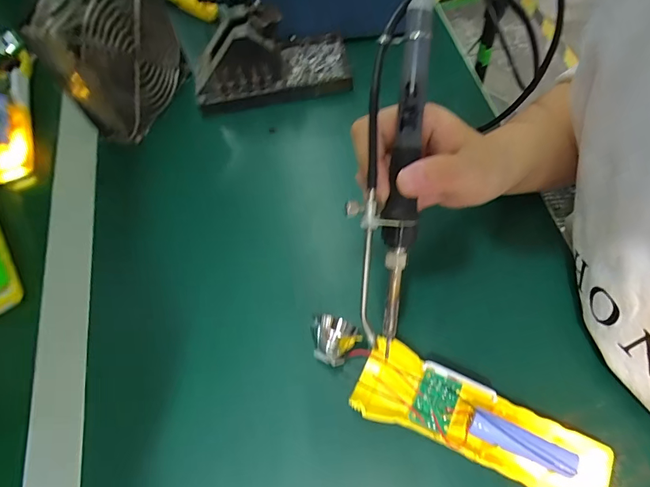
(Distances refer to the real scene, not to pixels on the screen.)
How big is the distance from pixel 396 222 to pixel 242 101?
0.282 m

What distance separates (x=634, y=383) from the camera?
9.67 inches

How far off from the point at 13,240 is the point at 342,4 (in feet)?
1.433

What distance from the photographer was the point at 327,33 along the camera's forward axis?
45.6 centimetres

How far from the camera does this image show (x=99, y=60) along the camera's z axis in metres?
0.363

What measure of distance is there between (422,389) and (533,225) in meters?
0.166

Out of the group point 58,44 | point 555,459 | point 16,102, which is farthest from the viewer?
point 16,102

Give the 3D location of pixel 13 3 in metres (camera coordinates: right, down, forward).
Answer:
(-0.714, -0.549, 1.006)

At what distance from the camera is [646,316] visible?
225 mm

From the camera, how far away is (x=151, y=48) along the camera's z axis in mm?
415

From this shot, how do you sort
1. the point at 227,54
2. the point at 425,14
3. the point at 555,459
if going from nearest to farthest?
the point at 425,14 < the point at 555,459 < the point at 227,54

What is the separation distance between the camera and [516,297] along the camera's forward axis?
0.303 metres

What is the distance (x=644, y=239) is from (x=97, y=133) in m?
0.469

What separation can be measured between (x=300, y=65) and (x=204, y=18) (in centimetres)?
15.2

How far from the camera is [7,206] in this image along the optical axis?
1.476ft

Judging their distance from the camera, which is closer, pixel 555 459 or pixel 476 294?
pixel 555 459

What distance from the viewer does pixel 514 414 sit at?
0.856 ft

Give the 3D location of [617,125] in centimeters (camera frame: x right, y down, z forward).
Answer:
(17.8, -7.1, 24.0)

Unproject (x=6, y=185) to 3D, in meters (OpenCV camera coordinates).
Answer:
(-0.323, -0.058, 0.434)

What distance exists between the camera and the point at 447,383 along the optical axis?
257mm

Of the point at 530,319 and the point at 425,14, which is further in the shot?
the point at 530,319

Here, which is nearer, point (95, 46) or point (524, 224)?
point (524, 224)

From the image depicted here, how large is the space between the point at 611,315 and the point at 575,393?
63 mm
